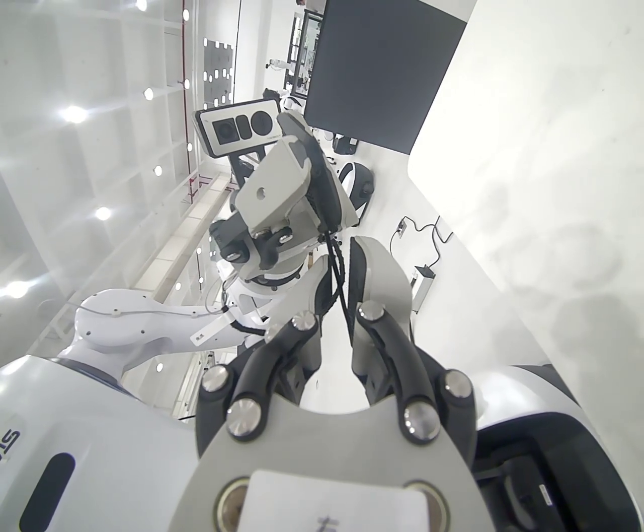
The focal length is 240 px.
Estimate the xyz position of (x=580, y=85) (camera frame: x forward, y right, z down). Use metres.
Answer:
(0.198, 0.231, -0.151)

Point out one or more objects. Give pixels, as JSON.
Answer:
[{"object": "zip tie", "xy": [341, 268]}]

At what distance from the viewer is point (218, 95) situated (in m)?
4.88

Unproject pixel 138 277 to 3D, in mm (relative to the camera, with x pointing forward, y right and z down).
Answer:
(4061, -3320, 445)

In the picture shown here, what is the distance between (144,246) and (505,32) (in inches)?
205.57

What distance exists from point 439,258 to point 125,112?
15.487 feet

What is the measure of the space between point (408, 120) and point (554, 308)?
4.906 feet

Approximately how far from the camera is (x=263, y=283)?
0.21 m

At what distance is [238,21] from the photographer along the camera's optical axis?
4282 millimetres

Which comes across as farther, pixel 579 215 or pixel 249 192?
pixel 579 215

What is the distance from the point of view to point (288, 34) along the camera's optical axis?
4369mm

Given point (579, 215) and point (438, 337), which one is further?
point (438, 337)

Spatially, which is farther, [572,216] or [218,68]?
[218,68]

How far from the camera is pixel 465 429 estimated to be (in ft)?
0.19

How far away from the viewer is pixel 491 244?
271 mm

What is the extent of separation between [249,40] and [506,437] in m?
6.29

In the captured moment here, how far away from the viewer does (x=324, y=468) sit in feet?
0.16

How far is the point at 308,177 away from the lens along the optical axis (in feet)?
0.30
